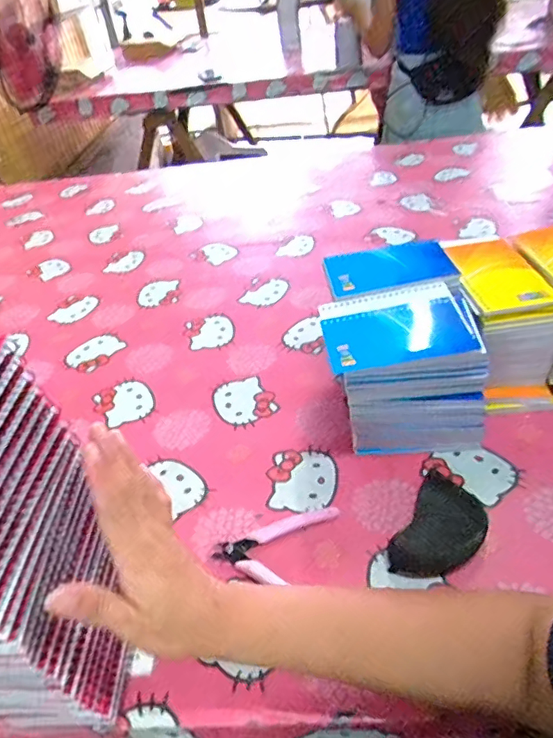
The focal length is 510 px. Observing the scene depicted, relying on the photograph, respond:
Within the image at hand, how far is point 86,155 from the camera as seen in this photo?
253.9cm

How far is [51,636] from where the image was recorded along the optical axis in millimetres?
315

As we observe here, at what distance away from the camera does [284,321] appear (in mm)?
749

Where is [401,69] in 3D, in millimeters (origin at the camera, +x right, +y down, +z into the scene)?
(438, -1053, 1784)

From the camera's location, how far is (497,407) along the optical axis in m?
0.56

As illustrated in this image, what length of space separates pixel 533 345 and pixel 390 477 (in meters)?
0.20

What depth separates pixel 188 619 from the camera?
1.037ft

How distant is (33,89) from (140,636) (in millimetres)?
1842

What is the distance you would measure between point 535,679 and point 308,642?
0.479 ft

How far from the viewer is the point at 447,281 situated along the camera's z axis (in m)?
0.52

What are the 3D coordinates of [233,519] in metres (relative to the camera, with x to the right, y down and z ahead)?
(-0.044, 0.152, 0.513)

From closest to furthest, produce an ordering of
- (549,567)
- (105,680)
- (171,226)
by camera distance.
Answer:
(105,680) < (549,567) < (171,226)

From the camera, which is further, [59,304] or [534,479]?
[59,304]

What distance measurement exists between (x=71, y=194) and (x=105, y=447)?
1.09 m

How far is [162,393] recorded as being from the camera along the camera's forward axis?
664 mm

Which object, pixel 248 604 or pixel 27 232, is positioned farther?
pixel 27 232

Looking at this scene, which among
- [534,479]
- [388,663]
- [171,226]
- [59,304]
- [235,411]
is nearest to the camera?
[388,663]

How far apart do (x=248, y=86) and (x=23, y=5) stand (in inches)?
32.00

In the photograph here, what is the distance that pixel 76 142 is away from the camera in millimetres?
2474

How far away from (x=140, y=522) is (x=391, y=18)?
1.91 m

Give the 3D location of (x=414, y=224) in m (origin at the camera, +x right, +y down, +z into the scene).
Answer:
(0.259, -0.272, 0.953)

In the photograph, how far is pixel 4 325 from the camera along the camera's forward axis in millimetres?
821
